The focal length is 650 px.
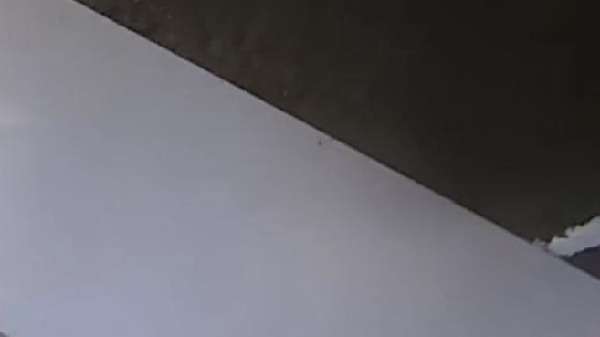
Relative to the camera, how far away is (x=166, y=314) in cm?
62.2

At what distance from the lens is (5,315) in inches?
22.89

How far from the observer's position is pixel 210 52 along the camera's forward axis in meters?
0.61

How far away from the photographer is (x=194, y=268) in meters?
0.62

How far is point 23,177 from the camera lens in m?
0.58

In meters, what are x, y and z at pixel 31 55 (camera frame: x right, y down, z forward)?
(-0.249, -0.104, 0.566)

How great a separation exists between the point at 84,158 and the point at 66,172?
0.071 ft

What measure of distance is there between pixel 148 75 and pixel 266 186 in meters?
0.15

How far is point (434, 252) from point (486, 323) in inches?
3.80

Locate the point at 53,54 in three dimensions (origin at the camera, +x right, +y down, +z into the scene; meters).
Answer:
(-0.229, -0.105, 0.570)

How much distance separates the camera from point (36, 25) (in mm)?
561

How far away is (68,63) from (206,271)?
239 mm

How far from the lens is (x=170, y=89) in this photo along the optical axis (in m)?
0.60

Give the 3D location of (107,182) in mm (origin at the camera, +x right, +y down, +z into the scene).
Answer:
(-185, 14, 604)

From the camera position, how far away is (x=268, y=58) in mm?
618

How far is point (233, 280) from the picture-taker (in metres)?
0.63

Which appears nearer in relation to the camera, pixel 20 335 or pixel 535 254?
pixel 20 335

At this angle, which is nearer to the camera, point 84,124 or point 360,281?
point 84,124

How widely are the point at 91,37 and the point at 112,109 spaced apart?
0.07m

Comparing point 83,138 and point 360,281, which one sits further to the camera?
point 360,281

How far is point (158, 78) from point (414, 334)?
14.50 inches
